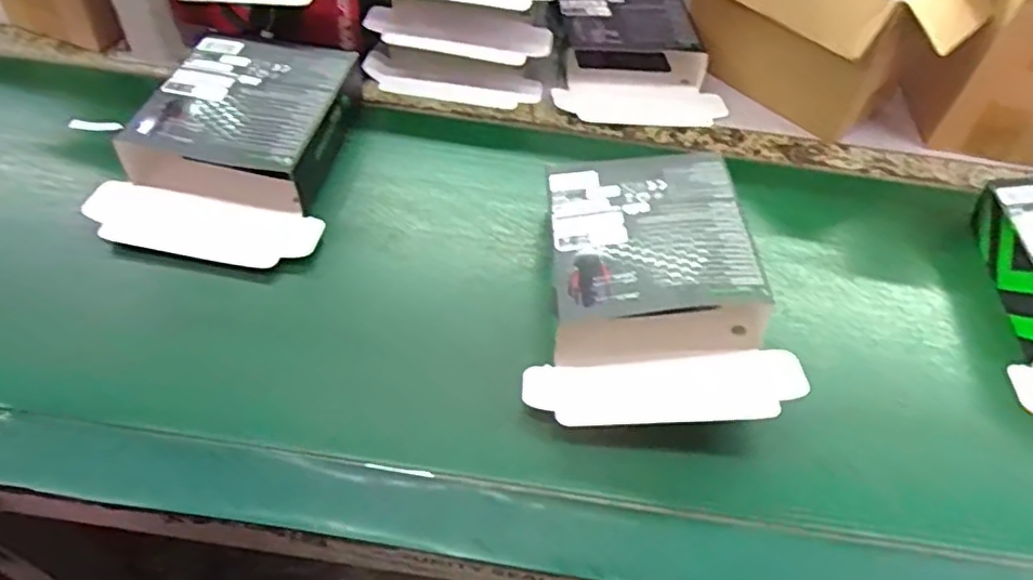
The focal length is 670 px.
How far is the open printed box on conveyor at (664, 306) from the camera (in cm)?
55.2
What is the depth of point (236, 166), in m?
0.598
